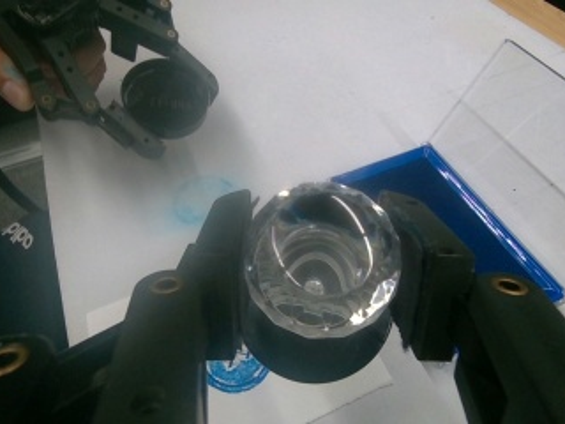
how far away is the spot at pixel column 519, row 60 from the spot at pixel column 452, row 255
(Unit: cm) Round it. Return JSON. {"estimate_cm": 22}
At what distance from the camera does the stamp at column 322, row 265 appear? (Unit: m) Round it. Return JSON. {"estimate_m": 0.08}
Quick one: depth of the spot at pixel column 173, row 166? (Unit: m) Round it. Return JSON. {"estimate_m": 0.29}
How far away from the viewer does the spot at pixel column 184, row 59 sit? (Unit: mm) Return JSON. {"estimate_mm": 250}
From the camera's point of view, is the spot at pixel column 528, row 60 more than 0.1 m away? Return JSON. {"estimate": true}
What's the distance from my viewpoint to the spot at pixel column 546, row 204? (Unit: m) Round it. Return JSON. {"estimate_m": 0.27}
